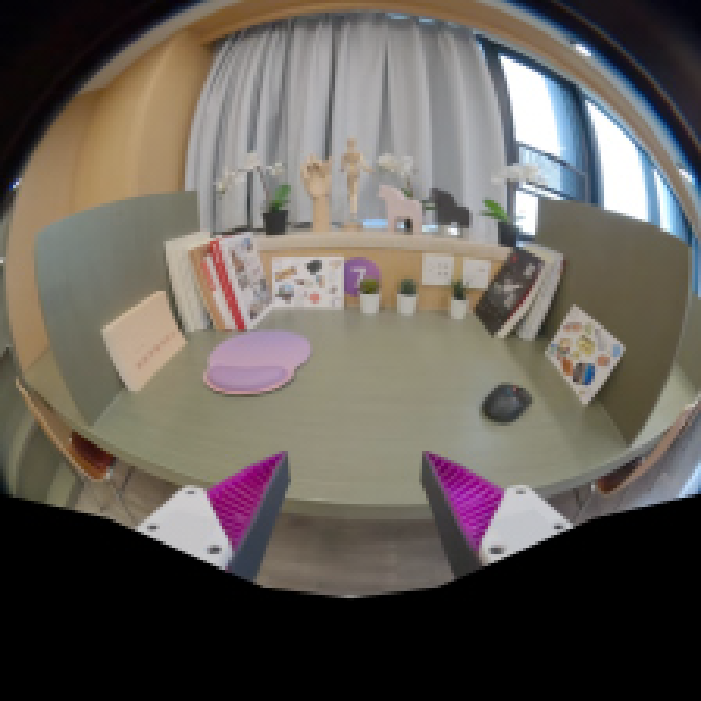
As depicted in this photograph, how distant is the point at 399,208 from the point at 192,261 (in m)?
0.596

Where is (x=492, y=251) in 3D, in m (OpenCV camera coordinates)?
(0.416, -0.286, 0.690)

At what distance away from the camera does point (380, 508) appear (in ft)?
0.928

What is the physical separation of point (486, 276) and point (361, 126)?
30.68 inches

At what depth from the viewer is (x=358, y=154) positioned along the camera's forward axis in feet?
2.370

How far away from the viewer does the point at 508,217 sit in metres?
0.669

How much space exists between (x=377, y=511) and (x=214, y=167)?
51.56 inches

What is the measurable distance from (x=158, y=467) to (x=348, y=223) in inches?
32.91

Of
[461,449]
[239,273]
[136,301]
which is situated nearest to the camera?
[461,449]

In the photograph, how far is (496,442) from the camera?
34.8 cm

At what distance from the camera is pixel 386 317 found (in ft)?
2.402

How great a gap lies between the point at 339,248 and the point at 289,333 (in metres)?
0.281

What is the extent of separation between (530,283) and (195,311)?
2.870ft

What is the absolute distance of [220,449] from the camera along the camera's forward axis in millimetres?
345

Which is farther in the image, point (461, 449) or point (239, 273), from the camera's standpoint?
point (239, 273)

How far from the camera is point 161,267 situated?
0.553 meters

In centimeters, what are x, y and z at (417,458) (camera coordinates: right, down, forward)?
(8.9, 14.5, 33.9)

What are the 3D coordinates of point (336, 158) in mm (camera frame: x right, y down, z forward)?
(-57, -744, 872)

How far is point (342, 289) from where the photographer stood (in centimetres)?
77.0

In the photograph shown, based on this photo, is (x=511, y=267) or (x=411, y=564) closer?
(x=511, y=267)

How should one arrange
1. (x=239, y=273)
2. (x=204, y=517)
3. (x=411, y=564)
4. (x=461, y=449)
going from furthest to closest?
1. (x=411, y=564)
2. (x=239, y=273)
3. (x=461, y=449)
4. (x=204, y=517)

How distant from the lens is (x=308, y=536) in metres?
0.850

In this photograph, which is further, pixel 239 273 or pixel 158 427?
pixel 239 273
